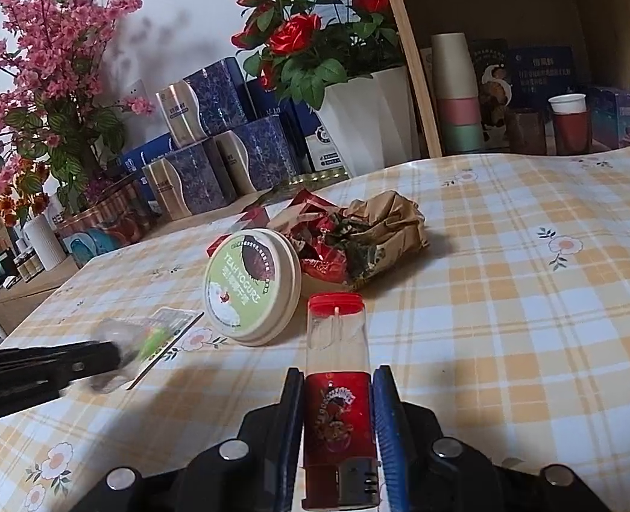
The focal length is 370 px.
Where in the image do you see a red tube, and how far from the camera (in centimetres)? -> x=336, y=337, 12.7 centimeters
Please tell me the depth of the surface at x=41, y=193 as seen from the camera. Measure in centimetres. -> 106.9 centimeters
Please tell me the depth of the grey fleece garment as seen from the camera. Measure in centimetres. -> grey fleece garment not visible
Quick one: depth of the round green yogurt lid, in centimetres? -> 26.0 centimeters
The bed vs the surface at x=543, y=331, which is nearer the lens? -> not in view
